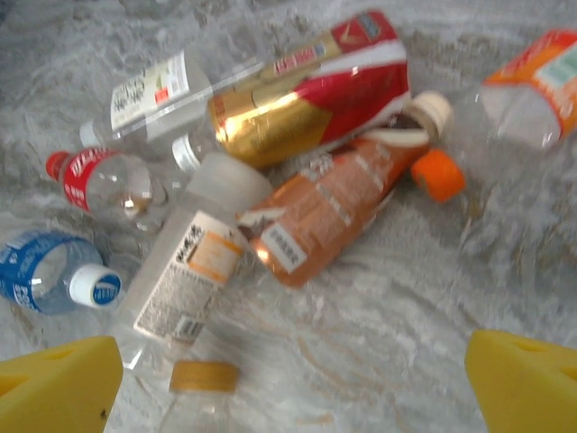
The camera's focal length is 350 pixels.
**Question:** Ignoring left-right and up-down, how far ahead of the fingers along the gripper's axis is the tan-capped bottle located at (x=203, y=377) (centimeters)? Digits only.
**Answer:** 8.1

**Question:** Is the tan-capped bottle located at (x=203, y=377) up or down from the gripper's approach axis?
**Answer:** down

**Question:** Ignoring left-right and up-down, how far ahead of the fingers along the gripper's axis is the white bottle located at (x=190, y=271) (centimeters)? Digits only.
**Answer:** 12.3

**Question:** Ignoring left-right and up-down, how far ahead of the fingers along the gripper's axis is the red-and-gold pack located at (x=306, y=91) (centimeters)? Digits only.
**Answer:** 17.7

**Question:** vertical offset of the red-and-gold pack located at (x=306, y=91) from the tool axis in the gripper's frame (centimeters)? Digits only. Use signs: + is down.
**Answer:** -4.8

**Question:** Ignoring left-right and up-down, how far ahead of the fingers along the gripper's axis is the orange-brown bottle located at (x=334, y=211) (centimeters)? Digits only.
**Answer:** 11.7

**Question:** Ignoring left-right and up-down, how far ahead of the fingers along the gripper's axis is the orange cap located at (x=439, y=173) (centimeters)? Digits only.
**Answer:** 13.0

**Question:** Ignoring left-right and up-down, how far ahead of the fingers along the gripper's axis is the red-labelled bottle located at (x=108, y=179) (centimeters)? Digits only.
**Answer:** 19.2

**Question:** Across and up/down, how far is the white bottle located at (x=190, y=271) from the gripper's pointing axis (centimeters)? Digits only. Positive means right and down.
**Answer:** (-6.5, 5.7)

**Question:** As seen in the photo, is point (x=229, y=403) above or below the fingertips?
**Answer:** below

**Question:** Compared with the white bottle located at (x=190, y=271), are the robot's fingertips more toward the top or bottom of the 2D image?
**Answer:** bottom

